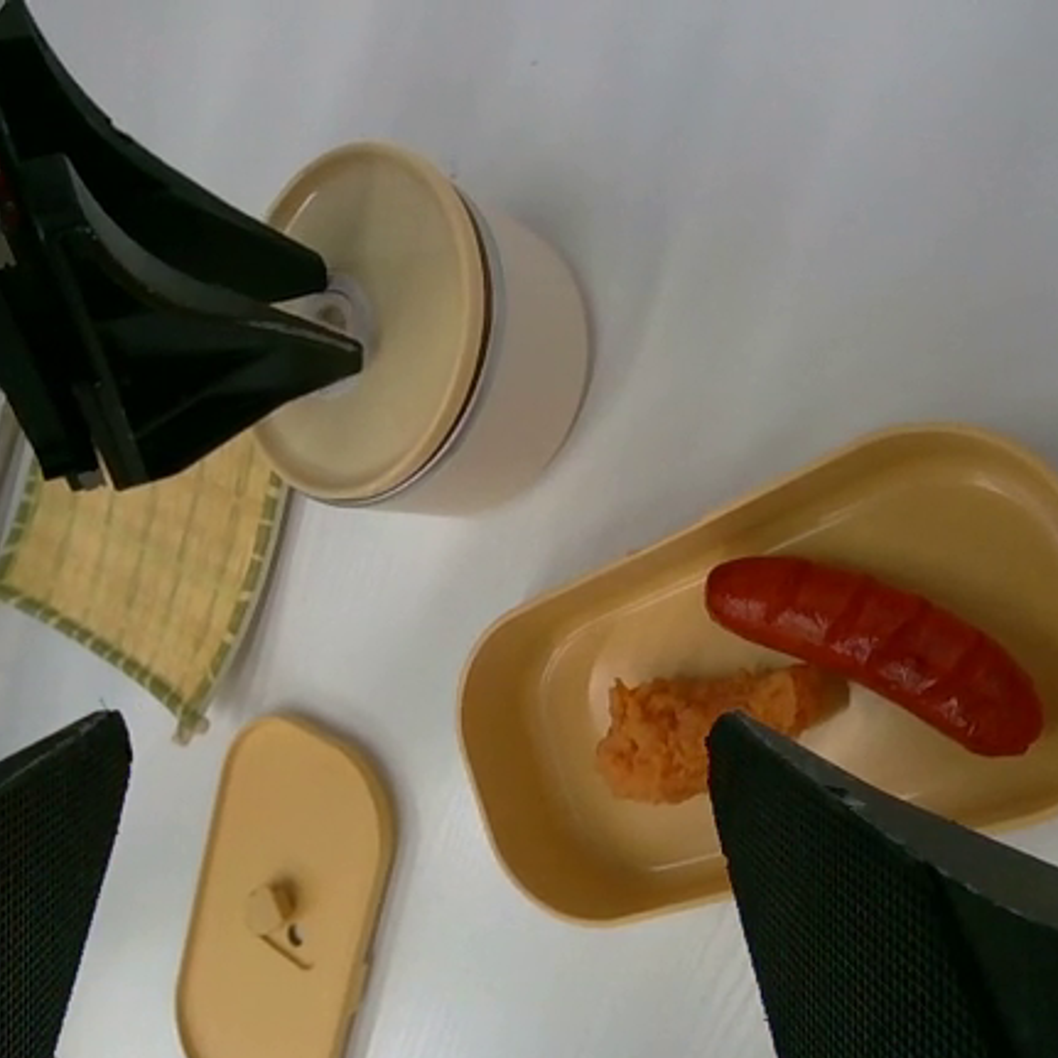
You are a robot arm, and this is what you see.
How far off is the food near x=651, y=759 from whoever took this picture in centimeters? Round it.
roughly 28 centimeters
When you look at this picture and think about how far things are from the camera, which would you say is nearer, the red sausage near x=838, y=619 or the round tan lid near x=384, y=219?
the red sausage
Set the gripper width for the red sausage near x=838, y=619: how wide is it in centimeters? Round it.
roughly 3 centimeters
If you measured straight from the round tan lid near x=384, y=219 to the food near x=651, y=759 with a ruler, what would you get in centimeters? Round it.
roughly 18 centimeters
